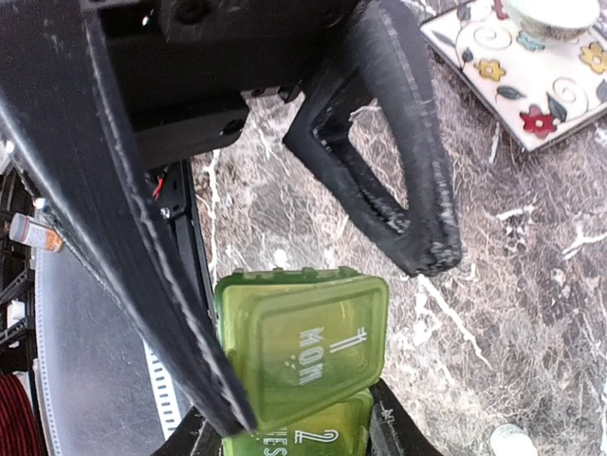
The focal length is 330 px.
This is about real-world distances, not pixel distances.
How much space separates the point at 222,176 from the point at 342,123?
0.994ft

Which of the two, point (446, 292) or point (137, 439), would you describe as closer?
point (446, 292)

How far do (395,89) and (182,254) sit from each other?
35.7 centimetres

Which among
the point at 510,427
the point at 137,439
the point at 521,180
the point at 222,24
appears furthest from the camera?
the point at 137,439

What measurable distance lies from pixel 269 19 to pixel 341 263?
25.3cm

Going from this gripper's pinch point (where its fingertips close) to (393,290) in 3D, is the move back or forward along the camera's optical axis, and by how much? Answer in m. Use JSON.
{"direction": "forward", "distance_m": 0.182}

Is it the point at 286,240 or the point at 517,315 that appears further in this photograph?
the point at 286,240

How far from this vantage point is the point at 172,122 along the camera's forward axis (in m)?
0.085

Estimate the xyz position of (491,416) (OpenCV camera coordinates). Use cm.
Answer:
(16.6, 15.8, 20.8)

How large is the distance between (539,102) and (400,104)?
0.960 feet

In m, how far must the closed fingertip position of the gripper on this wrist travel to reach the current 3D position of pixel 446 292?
0.208

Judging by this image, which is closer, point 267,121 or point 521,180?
point 521,180

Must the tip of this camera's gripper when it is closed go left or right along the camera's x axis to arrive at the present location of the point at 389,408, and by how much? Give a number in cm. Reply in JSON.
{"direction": "right", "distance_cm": 2.4}

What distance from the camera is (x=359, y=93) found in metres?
0.097

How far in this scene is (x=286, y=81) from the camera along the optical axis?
10.4 centimetres

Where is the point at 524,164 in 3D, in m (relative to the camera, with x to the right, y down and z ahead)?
(0.217, -0.060, 0.250)

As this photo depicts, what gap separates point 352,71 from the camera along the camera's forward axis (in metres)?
0.087

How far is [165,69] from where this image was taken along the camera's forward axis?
7.2 cm

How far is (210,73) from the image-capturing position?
8.2 cm

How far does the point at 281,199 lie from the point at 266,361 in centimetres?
28.5

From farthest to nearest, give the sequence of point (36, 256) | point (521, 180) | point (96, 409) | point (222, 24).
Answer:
point (36, 256), point (96, 409), point (521, 180), point (222, 24)

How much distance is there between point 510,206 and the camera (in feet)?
0.816

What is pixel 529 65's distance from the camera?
0.845 feet

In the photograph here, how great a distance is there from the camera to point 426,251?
0.272 ft

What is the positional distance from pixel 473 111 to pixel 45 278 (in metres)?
0.783

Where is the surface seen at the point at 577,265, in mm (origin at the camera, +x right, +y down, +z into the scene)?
(247, 32, 209)

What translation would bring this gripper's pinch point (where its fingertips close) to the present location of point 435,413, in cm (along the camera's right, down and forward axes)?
(12.0, 10.5, 13.5)
